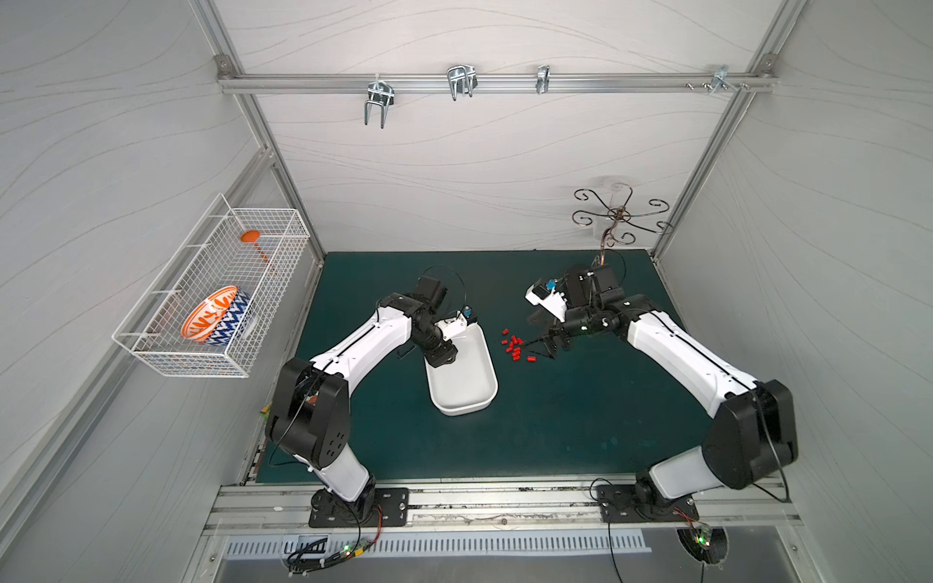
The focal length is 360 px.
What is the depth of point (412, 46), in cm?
78.2
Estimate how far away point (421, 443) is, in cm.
84.2
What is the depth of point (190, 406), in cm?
69.8
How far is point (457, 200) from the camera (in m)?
1.110
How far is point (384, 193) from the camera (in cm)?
107.4
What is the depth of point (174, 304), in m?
0.627
